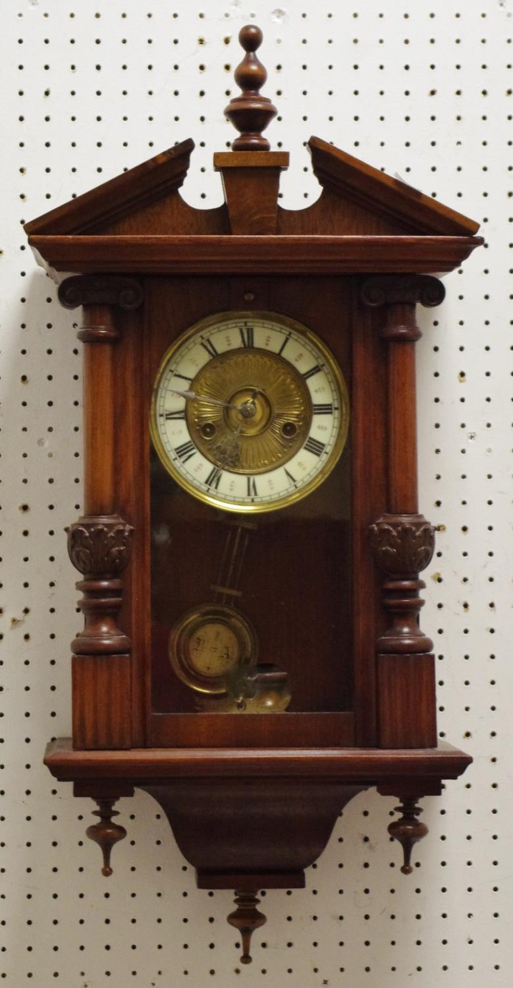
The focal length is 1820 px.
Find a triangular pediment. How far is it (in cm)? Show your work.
Location: (130, 201)
Edge pixels: (29, 233), (183, 182)
Span in the image = √((183 − 29)² + (233 − 182)²) = 162 px
Physical span ≈ 13.0 cm
Distance from the camera = focal length × physical span / span in the image = 1820 × 13.0 / 162 = 146.0 cm
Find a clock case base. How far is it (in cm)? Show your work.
Location: (255, 797)
Edge pixels: (59, 780), (465, 768)
Span in the image = √((465 − 59)² + (780 − 768)²) = 406 px
Physical span ≈ 33.2 cm
Distance from the camera = focal length × physical span / span in the image = 1820 × 33.2 / 406 = 148.8 cm
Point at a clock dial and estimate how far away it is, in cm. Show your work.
Location: (248, 411)
Edge pixels: (236, 312), (262, 510)
Span in the image = √((262 − 236)² + (510 − 312)²) = 200 px
Physical span ≈ 16.3 cm
Distance from the camera = focal length × physical span / span in the image = 1820 × 16.3 / 200 = 148.3 cm
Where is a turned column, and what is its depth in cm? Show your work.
Location: (102, 523)
Edge pixels: (98, 274), (102, 745)
Span in the image = √((102 − 98)² + (745 − 274)²) = 471 px
Physical span ≈ 37.7 cm
Distance from the camera = focal length × physical span / span in the image = 1820 × 37.7 / 471 = 145.7 cm
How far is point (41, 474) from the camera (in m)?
1.616
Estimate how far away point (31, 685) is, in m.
1.607
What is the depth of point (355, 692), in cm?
147.2
